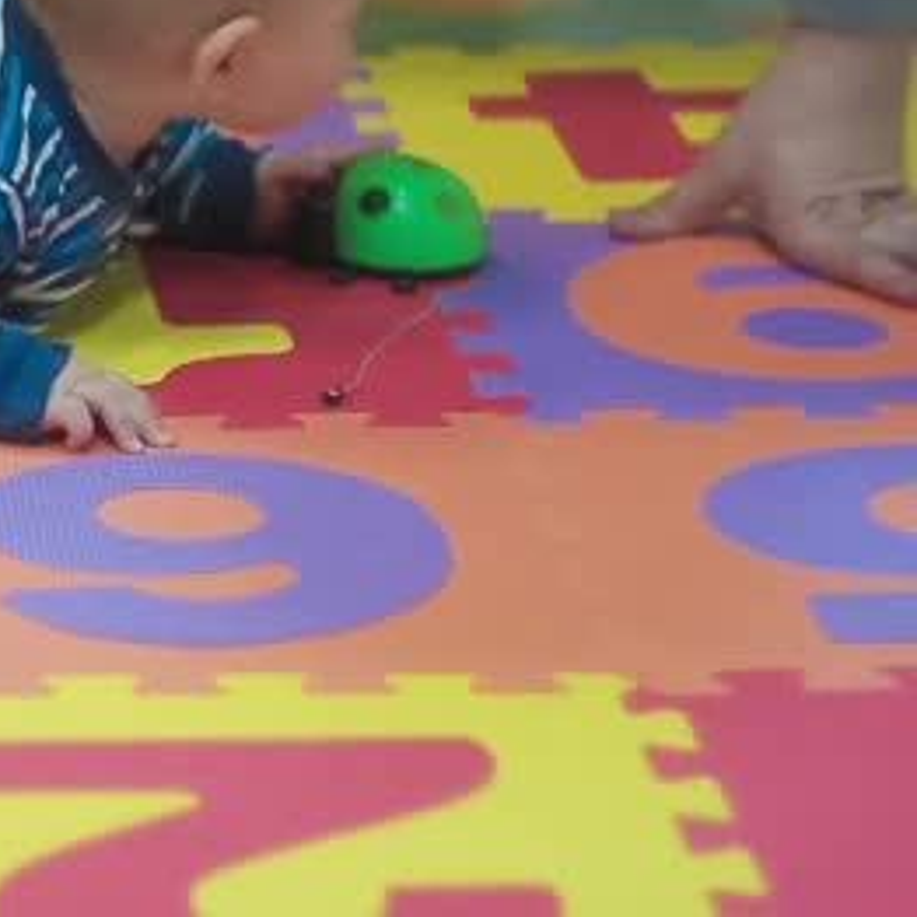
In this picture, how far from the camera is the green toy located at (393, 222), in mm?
About 1807 mm
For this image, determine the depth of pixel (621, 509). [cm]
About 162.8 cm
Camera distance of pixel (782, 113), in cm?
About 184.9 cm
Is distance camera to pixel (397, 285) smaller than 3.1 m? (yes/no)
Yes
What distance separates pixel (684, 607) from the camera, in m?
About 1.568 m
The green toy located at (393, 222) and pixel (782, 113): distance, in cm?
About 17.9 cm
